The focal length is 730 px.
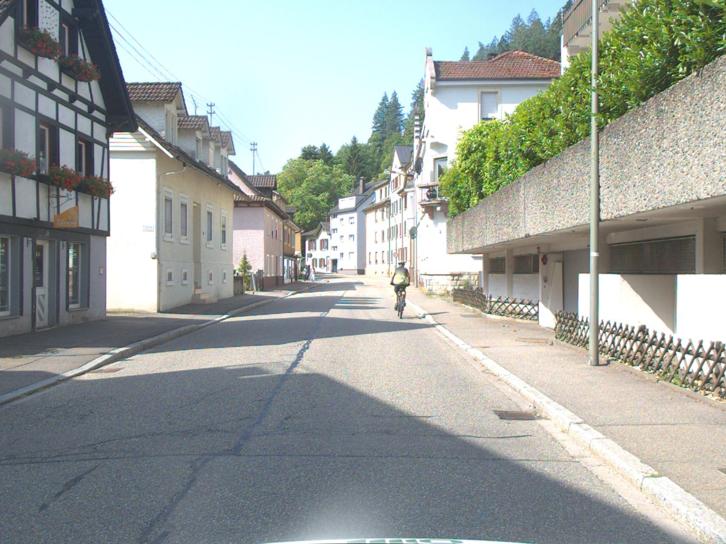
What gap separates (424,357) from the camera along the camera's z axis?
511 inches

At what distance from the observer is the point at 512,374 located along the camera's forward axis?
1051cm

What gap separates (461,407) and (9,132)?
12.2 metres

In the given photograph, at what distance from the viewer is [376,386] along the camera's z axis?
9579mm

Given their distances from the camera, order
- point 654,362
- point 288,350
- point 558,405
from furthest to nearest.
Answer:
point 288,350
point 654,362
point 558,405

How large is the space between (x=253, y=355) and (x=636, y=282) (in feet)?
22.1

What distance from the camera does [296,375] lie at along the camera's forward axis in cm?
1033

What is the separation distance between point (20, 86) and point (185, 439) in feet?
40.0

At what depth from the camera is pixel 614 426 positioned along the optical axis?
266 inches

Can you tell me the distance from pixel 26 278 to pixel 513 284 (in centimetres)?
1601

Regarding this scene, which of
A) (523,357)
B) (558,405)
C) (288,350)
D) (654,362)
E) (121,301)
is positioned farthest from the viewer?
(121,301)

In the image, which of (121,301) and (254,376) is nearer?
(254,376)

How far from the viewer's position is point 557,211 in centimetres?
1351

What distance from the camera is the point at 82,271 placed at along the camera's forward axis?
1965 cm

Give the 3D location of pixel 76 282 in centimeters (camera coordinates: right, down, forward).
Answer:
(-766, 26, 1966)

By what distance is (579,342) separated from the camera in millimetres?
13078

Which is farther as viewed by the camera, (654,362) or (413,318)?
(413,318)

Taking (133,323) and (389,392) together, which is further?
(133,323)

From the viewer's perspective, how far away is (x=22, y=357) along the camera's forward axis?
1303 cm

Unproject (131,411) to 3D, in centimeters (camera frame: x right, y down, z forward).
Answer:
(-256, 147, 813)

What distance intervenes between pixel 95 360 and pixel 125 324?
25.0 ft

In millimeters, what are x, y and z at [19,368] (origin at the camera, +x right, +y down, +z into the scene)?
(-5613, 1499, 12000)

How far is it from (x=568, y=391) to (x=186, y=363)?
6.70 meters
